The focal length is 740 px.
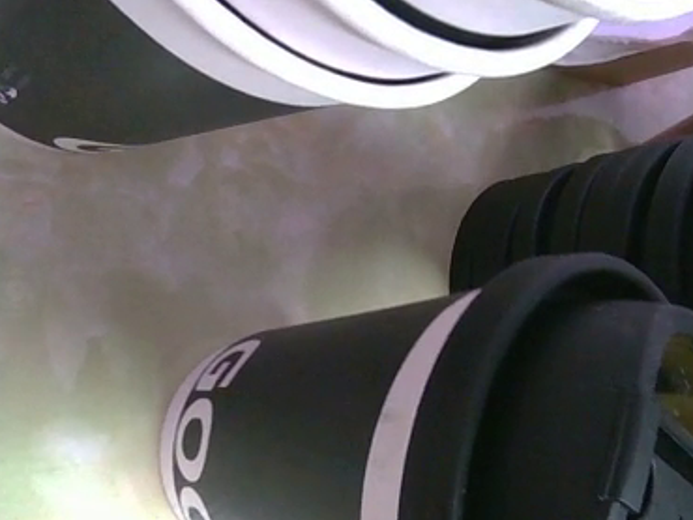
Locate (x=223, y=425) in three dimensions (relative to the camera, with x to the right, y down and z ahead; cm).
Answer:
(-2.6, 3.6, 15.6)

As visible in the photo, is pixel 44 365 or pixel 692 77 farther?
pixel 692 77

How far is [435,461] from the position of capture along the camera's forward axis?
9.9cm

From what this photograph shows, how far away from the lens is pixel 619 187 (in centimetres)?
22.6

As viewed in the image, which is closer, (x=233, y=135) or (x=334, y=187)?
(x=233, y=135)

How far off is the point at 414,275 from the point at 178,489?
0.116 metres

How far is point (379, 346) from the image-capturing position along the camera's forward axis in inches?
4.91

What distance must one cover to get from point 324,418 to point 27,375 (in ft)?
0.280

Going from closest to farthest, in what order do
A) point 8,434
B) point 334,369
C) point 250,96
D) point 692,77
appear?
point 250,96 → point 334,369 → point 8,434 → point 692,77

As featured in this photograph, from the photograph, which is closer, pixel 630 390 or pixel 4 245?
pixel 630 390

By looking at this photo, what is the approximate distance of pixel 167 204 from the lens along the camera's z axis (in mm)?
198

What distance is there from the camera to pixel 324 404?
12.6 cm

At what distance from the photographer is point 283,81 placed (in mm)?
92

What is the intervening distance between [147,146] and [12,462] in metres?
0.086

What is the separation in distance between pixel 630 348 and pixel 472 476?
29 millimetres

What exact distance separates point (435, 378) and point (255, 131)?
13.1 centimetres

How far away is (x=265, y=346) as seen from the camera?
16.9 cm

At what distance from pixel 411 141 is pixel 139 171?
0.103 metres

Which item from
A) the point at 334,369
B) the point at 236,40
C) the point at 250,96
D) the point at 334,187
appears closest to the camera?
the point at 236,40

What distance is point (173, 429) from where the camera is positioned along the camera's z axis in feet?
0.602

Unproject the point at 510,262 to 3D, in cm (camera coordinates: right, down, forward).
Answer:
(5.5, 0.1, 24.9)

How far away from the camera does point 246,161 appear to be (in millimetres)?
216

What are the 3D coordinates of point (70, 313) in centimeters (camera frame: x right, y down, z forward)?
(-6.8, 1.3, 17.9)
